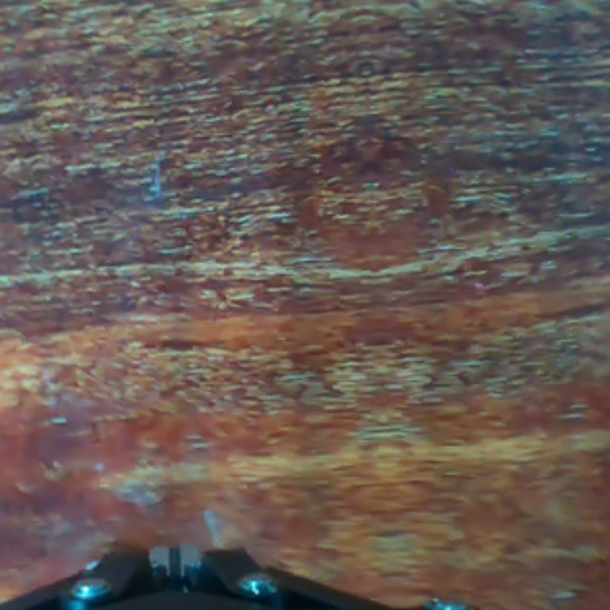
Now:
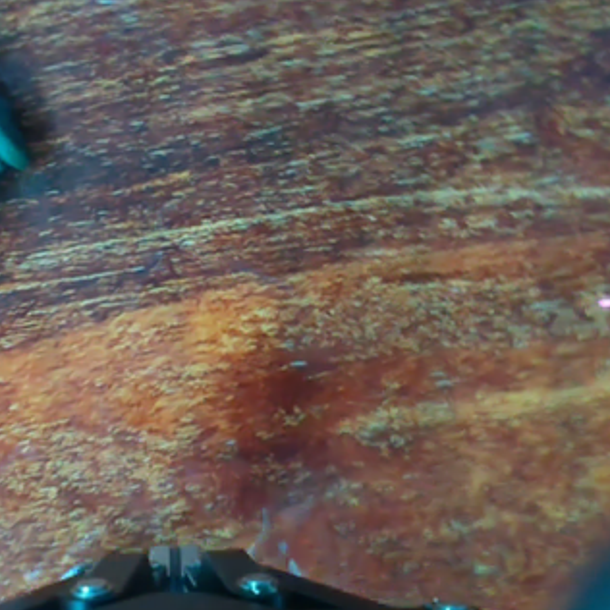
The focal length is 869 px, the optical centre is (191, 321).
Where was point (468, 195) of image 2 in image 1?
[228, 269]
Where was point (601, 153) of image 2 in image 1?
[356, 237]
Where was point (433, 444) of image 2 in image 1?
[187, 503]
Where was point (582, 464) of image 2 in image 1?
[325, 527]
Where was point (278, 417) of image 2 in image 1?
[38, 471]
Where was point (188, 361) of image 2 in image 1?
out of view
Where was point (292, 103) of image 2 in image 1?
[60, 166]
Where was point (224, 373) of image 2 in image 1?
out of view
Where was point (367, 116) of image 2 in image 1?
[133, 185]
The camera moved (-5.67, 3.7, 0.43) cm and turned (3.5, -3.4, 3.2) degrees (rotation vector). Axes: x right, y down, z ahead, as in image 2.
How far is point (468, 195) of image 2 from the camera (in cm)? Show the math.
In image 1: (228, 269)
Lens distortion: small
Corrected for the turn = (228, 269) rotated by (-3.5, 3.4, -3.2) degrees = (278, 319)
Disparity in x = 278 - 468 = -190 px
Pixels from centre = 278 - 191 = 87 px
Depth = (focal length * move right - pixels from centre * move ahead) / disparity = (869 * (-5.67) - 87 * 0.43) / (-190) = (-4927.23 - 37.41) / (-190) = -4964.64 / (-190) = 26.1 cm
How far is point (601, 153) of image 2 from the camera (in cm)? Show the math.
In image 1: (356, 237)
Lens distortion: small
Corrected for the turn = (356, 237) rotated by (-3.5, 3.4, -3.2) degrees = (406, 279)
Disparity in x = 406 - 601 = -195 px
Pixels from centre = 406 - 191 = 215 px
Depth = (focal length * move right - pixels from centre * move ahead) / disparity = (869 * (-5.67) - 215 * 0.43) / (-195) = (-4927.23 - 92.45) / (-195) = -5019.68 / (-195) = 25.7 cm
